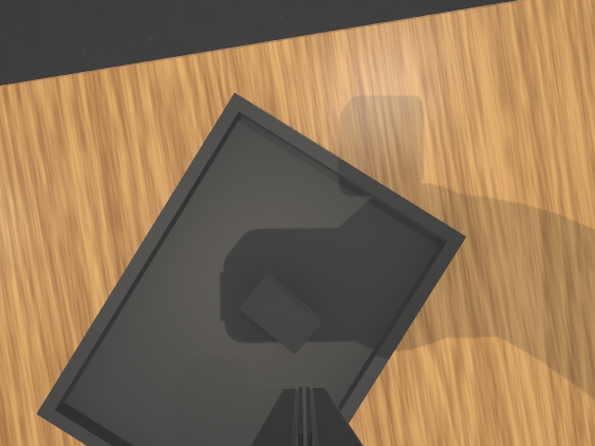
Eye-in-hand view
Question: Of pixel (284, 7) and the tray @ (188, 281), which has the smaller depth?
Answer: The tray @ (188, 281)

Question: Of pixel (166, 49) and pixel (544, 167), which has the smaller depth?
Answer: Pixel (544, 167)

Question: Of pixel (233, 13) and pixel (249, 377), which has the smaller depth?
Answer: Pixel (249, 377)

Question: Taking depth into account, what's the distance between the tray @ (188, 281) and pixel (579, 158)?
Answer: 23.1 cm

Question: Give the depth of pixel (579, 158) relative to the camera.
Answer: 20.2 cm

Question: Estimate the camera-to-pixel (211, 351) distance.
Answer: 20.2 cm

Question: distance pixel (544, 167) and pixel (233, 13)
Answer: 111.0 cm

